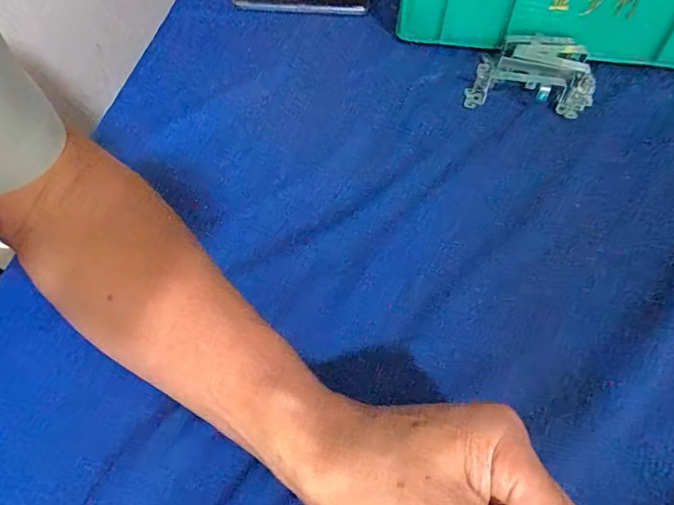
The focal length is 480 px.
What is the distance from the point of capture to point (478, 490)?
186mm

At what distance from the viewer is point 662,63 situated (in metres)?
0.516

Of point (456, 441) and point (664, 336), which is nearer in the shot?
point (456, 441)

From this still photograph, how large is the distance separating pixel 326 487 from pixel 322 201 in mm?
588

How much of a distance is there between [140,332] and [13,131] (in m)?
0.118

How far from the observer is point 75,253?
0.873 ft

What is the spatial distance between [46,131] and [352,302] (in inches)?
20.00

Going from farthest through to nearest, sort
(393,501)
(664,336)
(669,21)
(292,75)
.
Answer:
(292,75)
(664,336)
(669,21)
(393,501)

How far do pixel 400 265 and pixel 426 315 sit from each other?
7.9 cm

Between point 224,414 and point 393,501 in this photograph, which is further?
point 224,414

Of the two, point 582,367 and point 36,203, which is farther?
point 582,367

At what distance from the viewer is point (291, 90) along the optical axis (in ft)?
2.237

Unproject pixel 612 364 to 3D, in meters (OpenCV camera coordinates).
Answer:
(0.326, 0.133, 0.566)

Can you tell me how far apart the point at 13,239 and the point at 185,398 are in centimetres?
14.1

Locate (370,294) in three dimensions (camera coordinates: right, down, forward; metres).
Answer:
(0.049, 0.061, 0.699)

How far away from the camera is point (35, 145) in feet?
0.822

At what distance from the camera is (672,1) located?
1.522 ft

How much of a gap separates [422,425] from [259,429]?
74mm

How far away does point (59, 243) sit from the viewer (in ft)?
0.881

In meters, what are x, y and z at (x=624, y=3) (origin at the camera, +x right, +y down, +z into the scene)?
(0.284, -0.247, 0.475)

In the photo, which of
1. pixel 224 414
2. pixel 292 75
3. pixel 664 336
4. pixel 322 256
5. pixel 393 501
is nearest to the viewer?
pixel 393 501

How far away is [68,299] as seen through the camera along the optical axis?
27.5 centimetres

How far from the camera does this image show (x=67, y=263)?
26.7 cm
